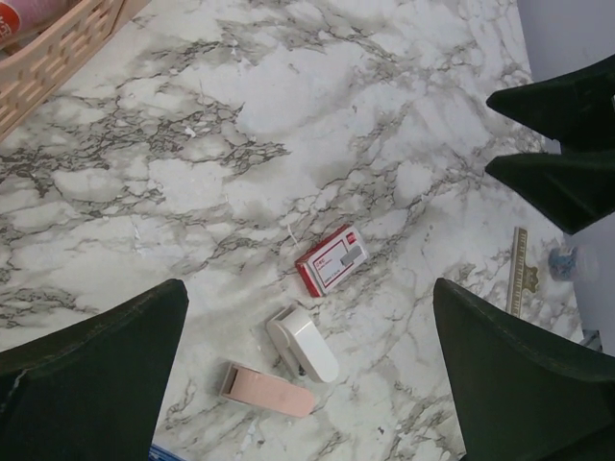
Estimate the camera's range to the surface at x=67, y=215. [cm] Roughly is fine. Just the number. 27
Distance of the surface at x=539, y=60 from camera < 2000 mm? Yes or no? yes
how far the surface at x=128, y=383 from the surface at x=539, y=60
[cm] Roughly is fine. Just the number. 84
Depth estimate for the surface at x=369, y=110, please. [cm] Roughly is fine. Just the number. 45
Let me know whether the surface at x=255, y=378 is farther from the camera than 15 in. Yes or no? no
